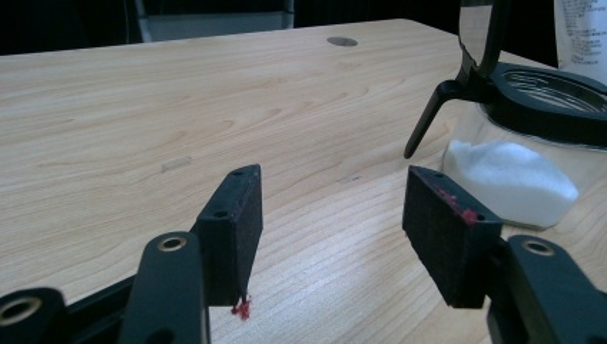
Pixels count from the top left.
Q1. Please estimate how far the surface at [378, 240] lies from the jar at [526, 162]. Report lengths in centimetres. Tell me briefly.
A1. I'd say 9.5 cm.

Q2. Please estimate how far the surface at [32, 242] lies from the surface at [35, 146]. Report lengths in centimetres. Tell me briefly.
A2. I'd say 9.8 cm.

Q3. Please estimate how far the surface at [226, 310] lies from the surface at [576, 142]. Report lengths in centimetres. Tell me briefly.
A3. I'd say 19.4 cm.

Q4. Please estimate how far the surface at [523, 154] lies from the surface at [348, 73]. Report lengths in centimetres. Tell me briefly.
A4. I'd say 25.1 cm.

